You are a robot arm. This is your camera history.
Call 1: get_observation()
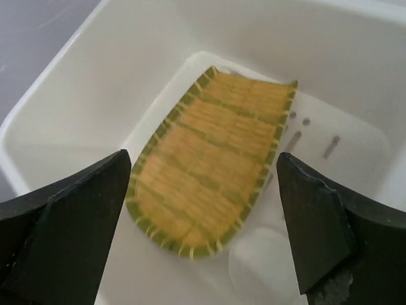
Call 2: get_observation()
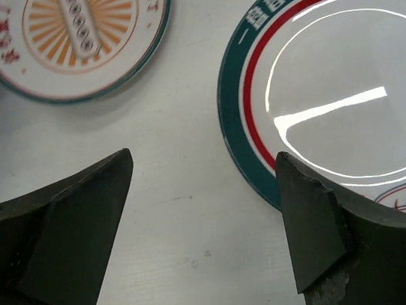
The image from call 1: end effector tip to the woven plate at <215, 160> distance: 15.2 cm.
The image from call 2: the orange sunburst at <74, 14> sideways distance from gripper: 15.1 cm left.
